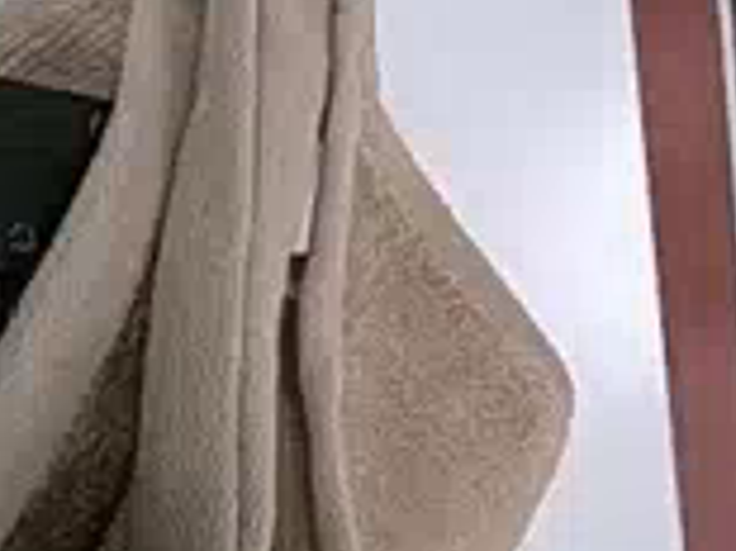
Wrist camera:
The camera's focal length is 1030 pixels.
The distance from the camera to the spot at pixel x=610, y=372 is 47.6 cm.
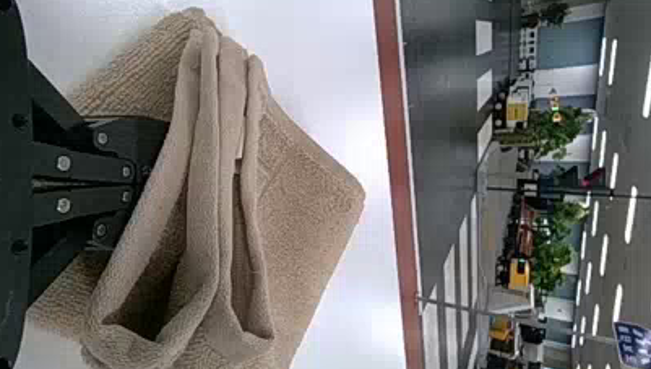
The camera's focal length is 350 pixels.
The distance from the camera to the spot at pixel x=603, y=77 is 1072.3 cm.
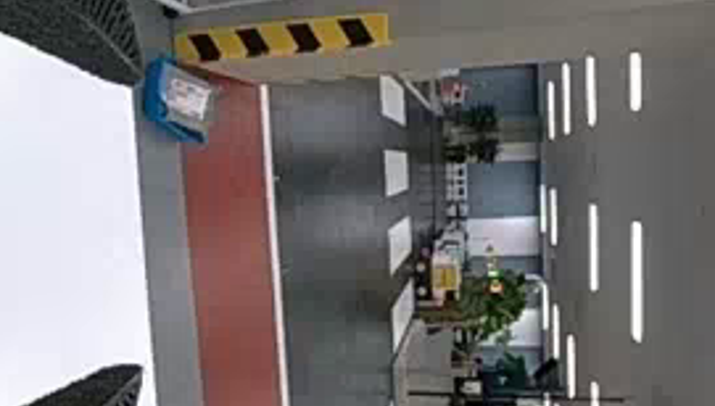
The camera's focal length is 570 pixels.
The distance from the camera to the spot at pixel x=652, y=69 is 540.4 cm.
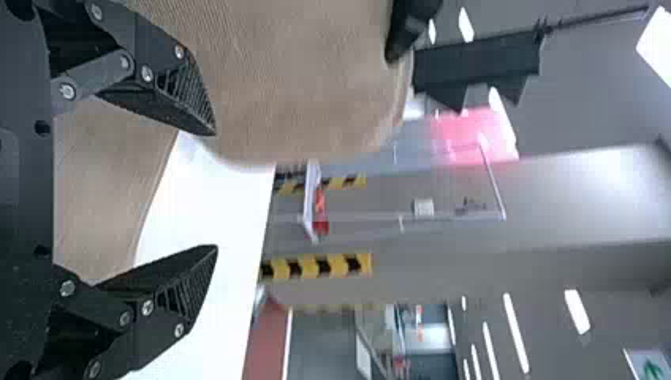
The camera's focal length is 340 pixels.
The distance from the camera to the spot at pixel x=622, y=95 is 279.4 cm.
